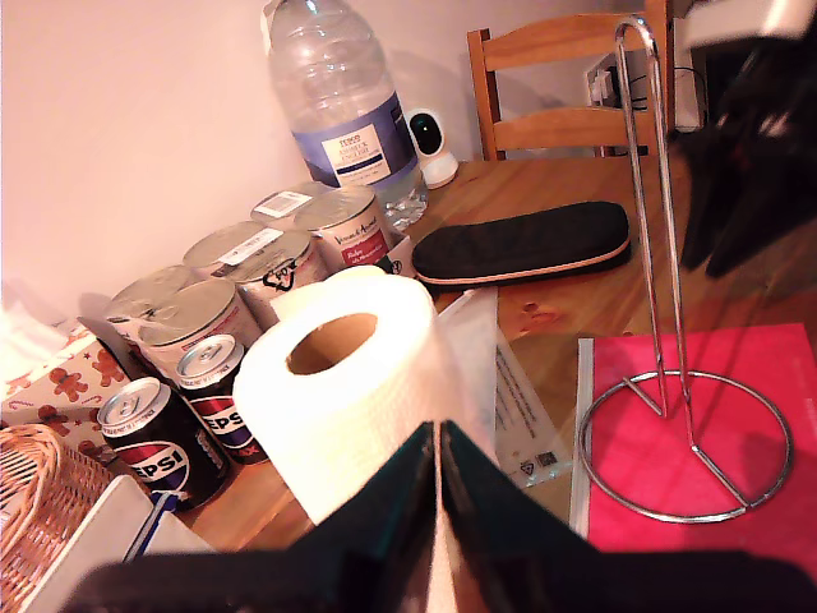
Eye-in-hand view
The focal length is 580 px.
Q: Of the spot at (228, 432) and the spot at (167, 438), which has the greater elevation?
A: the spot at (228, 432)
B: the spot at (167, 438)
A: B
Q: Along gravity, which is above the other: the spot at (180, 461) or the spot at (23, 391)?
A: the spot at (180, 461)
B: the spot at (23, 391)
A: B
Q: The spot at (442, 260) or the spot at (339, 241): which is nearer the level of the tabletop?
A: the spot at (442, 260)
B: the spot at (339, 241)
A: A
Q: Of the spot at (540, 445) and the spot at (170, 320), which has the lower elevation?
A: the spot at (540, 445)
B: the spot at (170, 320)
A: A
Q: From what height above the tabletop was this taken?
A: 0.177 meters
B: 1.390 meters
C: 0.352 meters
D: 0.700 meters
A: C
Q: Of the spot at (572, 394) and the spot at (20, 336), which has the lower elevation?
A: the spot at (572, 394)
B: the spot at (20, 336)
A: A
